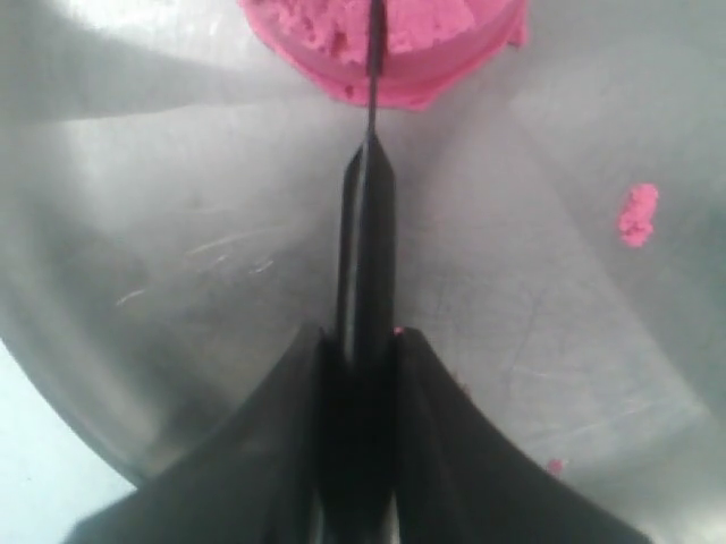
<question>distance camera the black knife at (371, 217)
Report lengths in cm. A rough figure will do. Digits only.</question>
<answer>12</answer>
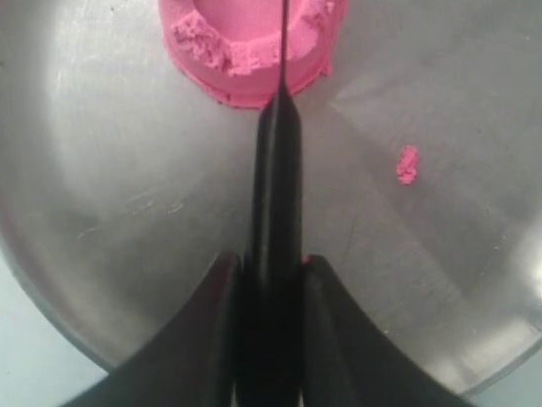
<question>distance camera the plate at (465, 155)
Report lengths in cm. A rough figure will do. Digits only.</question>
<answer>19</answer>
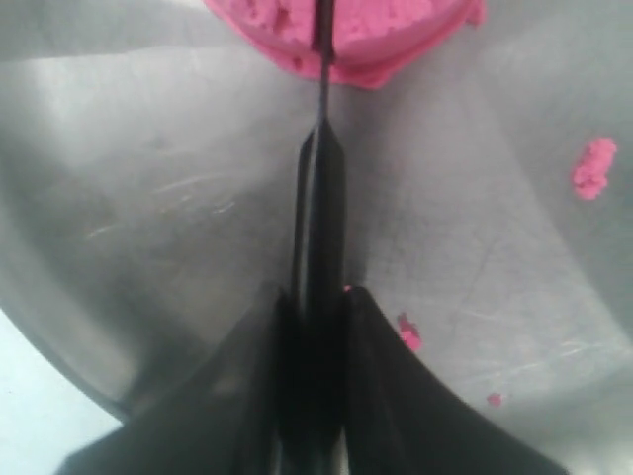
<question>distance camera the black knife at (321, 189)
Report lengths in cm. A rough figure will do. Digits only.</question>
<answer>11</answer>
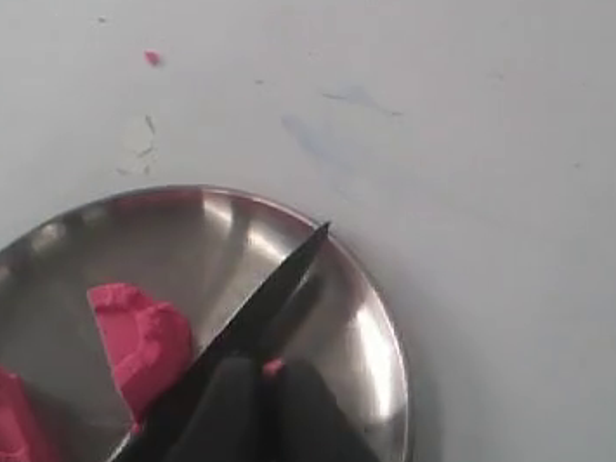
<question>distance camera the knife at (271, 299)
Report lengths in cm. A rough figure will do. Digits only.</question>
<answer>43</answer>
